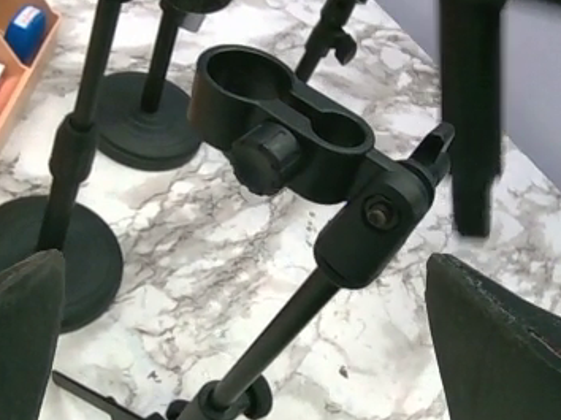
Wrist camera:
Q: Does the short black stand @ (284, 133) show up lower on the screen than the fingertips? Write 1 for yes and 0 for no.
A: 0.
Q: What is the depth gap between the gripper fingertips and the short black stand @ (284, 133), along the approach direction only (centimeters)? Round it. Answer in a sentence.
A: Looking down the gripper's axis, the fingertips are behind the short black stand @ (284, 133) by 3 cm.
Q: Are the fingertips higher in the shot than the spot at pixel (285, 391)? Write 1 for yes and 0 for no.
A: 1.
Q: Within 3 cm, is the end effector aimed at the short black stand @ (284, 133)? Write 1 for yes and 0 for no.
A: 1
